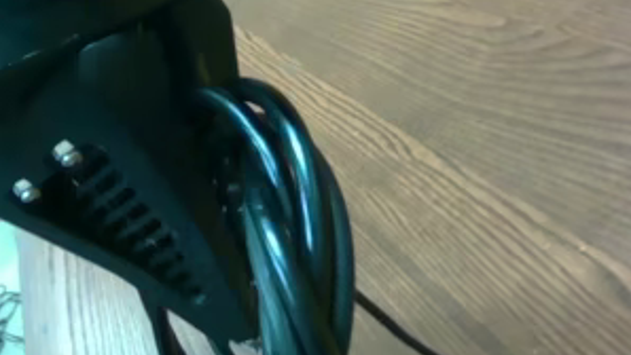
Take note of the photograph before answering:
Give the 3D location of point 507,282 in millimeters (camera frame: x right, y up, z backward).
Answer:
(107, -60, -425)

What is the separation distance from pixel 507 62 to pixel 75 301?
18.80 inches

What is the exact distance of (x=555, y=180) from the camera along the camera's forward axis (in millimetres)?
452

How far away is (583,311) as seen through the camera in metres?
0.388

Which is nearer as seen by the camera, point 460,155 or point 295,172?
point 295,172

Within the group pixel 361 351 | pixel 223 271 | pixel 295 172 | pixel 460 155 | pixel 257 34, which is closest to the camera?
pixel 295 172

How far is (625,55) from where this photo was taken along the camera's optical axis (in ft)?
1.592

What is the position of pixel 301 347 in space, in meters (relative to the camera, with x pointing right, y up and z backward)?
(-0.003, -0.029, -0.120)

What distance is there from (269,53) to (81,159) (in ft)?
2.182

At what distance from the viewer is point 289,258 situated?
12.2cm

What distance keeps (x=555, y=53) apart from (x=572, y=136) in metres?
0.085

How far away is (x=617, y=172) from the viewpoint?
0.431 meters

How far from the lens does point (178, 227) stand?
0.486 feet

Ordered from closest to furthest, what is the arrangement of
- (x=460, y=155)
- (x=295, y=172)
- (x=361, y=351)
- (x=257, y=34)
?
(x=295, y=172)
(x=361, y=351)
(x=460, y=155)
(x=257, y=34)

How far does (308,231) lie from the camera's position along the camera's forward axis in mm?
125

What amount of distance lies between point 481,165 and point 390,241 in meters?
0.080

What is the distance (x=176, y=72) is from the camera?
145 millimetres

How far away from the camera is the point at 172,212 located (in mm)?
145

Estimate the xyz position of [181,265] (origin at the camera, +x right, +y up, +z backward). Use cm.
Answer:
(-3.2, -2.1, -15.9)

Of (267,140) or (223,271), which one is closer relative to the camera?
(267,140)

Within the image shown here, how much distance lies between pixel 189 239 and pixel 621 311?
0.293 m

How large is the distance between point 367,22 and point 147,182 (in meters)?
0.594
